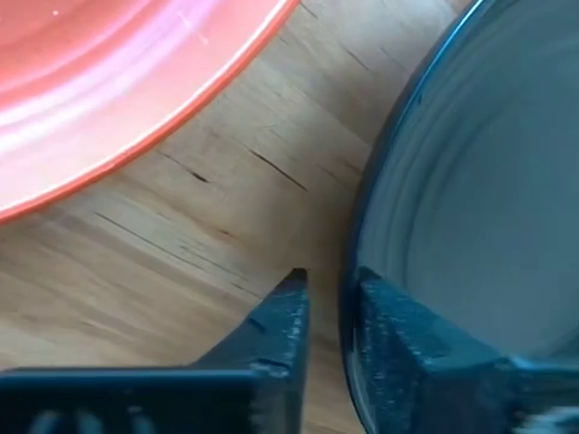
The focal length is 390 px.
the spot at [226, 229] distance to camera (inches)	4.4
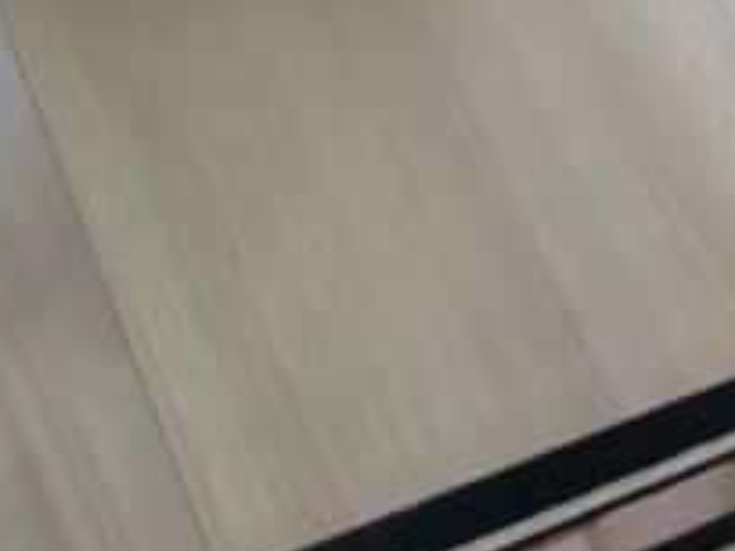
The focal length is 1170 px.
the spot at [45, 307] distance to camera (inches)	17.1
